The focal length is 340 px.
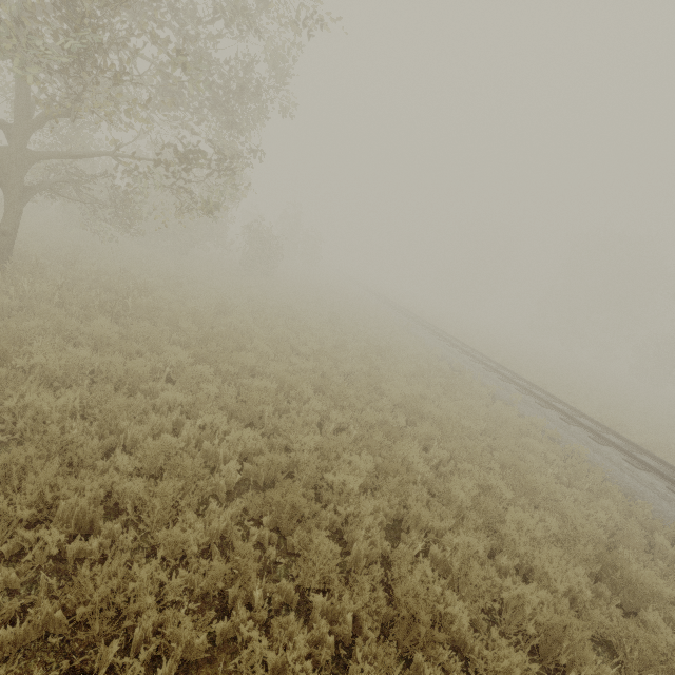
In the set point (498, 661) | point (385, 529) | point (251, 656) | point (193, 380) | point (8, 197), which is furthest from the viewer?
point (8, 197)

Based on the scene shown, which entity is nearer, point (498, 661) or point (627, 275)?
point (498, 661)

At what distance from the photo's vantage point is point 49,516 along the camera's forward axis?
3.60 m

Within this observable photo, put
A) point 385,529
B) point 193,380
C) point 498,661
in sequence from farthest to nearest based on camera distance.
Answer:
point 193,380 > point 385,529 > point 498,661

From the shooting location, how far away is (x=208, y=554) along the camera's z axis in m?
4.05

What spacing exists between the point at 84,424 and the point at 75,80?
22.0 feet

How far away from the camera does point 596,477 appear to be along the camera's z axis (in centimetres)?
899

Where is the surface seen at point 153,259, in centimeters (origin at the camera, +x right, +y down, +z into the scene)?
(-942, -397, 1728)

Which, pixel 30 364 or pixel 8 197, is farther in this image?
pixel 8 197

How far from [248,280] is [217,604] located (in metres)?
19.2

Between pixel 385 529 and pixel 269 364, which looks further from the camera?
pixel 269 364

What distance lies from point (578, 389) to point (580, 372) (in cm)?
1148

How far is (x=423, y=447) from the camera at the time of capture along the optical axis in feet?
27.3

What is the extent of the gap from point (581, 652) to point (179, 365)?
26.7ft

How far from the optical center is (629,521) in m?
7.80

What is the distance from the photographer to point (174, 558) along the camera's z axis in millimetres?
3879

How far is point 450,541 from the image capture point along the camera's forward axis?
4930mm

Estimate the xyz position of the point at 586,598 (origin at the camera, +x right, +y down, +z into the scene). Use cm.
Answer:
(359, 376, 486)

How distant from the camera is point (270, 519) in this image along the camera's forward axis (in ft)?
15.1
